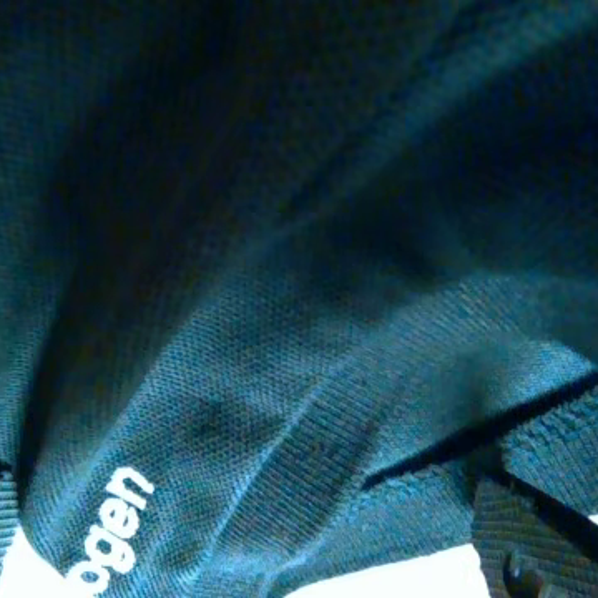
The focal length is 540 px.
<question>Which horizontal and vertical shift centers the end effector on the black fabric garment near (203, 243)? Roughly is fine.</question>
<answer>0 centimetres to the left, 5 centimetres up</answer>
